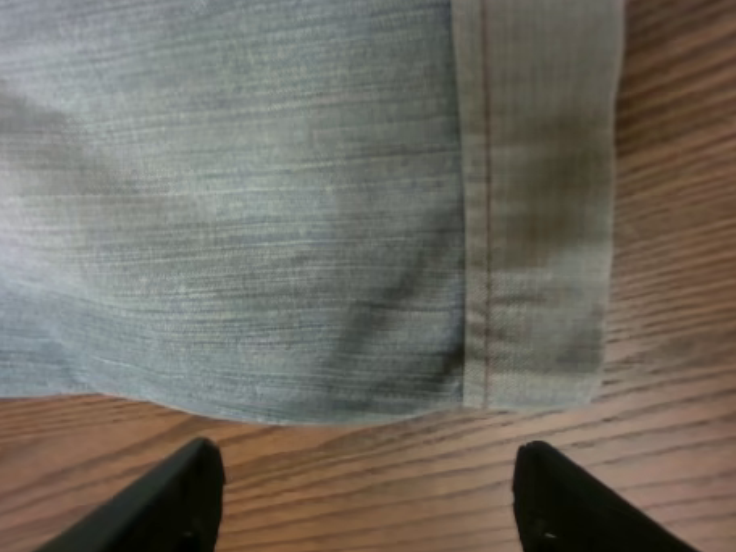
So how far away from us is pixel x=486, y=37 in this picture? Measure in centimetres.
11.8 cm
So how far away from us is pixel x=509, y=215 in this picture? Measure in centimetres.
13.5 cm
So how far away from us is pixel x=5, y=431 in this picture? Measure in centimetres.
22.0 cm
